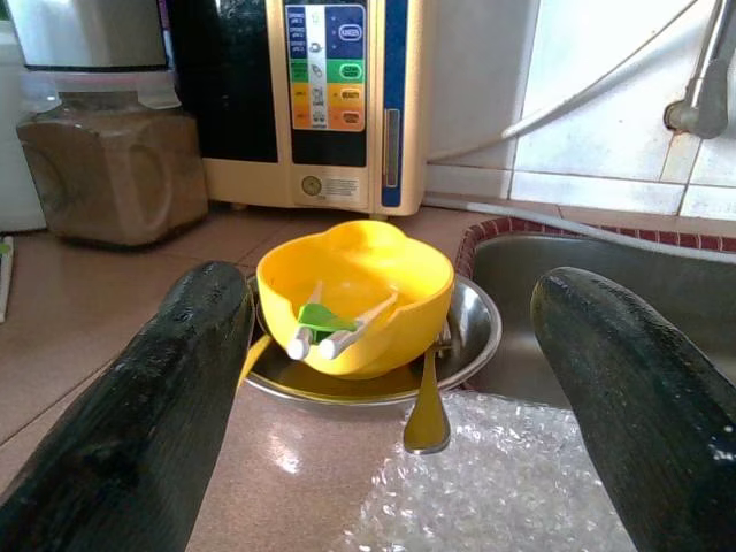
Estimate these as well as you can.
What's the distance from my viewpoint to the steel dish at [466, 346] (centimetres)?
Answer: about 27cm
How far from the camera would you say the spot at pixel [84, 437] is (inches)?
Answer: about 2in
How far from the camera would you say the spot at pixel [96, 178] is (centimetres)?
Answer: about 36cm
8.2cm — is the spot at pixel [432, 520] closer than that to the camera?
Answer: nope
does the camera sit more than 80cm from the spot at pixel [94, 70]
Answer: nope
